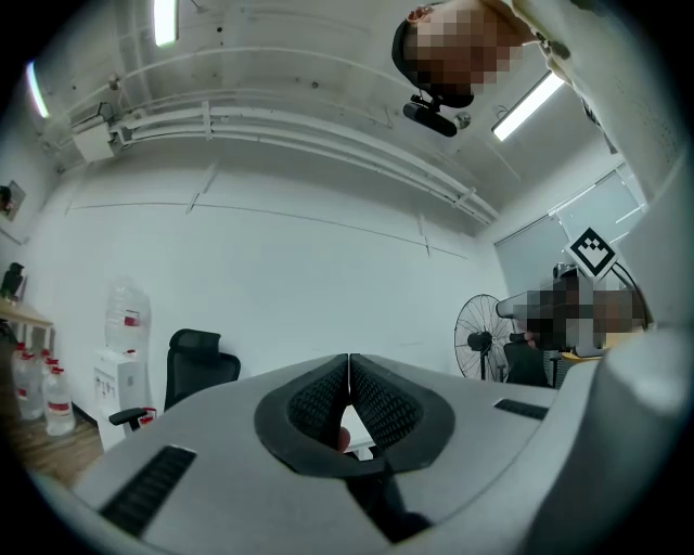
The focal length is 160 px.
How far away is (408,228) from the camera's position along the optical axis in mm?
2049

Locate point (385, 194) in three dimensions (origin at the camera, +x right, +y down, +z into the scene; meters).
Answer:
(0.541, -1.161, 2.164)

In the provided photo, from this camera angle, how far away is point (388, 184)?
7.524 feet

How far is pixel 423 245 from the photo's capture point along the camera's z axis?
79.87 inches

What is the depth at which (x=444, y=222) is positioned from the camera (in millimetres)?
2474

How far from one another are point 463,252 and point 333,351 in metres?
2.552

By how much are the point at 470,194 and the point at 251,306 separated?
112.74 inches

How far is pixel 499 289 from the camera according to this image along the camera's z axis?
84.16 inches

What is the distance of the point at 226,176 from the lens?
140.9 cm

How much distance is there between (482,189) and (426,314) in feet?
9.341

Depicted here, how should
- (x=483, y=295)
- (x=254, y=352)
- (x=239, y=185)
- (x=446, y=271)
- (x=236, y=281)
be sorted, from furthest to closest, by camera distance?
(x=446, y=271), (x=239, y=185), (x=483, y=295), (x=236, y=281), (x=254, y=352)

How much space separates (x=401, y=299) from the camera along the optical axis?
5.242 ft

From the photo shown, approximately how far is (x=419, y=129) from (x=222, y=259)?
3135 mm

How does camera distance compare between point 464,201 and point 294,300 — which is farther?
point 464,201

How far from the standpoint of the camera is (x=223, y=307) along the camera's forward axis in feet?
3.391

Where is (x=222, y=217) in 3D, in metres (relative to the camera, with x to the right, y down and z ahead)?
(-1.142, -0.540, 1.249)

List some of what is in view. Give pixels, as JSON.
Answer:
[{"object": "spare chair", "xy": [194, 362]}]

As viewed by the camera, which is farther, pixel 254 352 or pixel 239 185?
pixel 239 185
